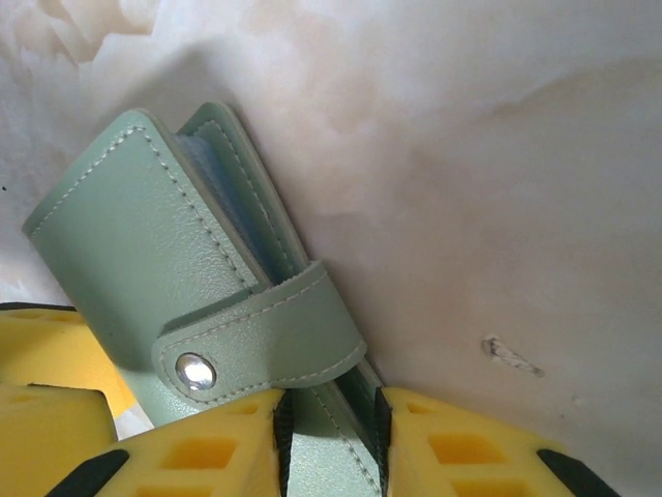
<question>Could you tell me how far apart the spot at (x=610, y=343) and the spot at (x=632, y=313) really are in centimeters? Just the number.</question>
<answer>0.6</answer>
<question>How far from the camera would you say the spot at (x=446, y=237) is in centimeters? Just the number.</question>
<answer>7.4</answer>
<question>What depth would a depth sensor at the camera report for the spot at (x=233, y=308) in centimeters? Just the number.</question>
<answer>8.2</answer>
<question>Under 20 cm from the camera, the spot at (x=169, y=83)? Return a boolean.</question>
<answer>True</answer>
<question>How far is the spot at (x=169, y=83) away from the spot at (x=446, y=237) in centimeters? Just the number.</question>
<answer>7.4</answer>
